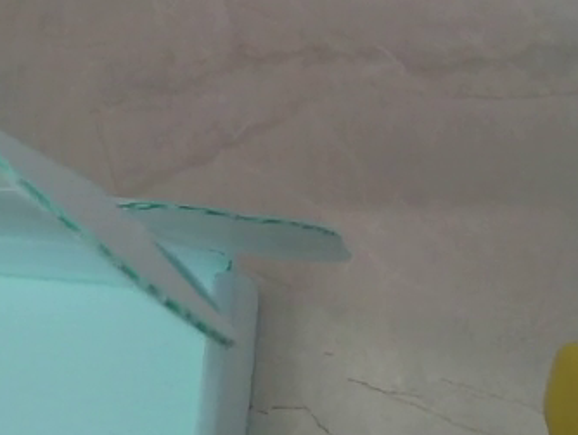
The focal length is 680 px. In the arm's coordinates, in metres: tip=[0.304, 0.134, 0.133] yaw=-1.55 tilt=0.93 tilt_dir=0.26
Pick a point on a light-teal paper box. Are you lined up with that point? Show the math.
Light-teal paper box: pixel (78, 323)
Going straight down, the gripper lands at: (357, 414)
Error right in the picture ~ -0.090 m
Error up in the picture ~ 0.030 m
Picture right, in the arm's axes = (cos(yaw), sin(yaw)) = (cos(-1.55), sin(-1.55)) = (0.021, -1.000)
Picture up, in the arm's axes = (-sin(yaw), cos(yaw)) = (1.000, 0.021)
Move = error right * picture right + error up * picture up = -0.090 * (0.021, -1.000) + 0.030 * (1.000, 0.021) = (0.028, 0.091) m
Goal = tip + move = (0.304, 0.134) + (0.028, 0.091) = (0.332, 0.225) m
Length of the move = sqrt(0.028**2 + 0.091**2) = 0.095 m
Lined up (within 0.02 m)? 0.095 >= 0.02, so no
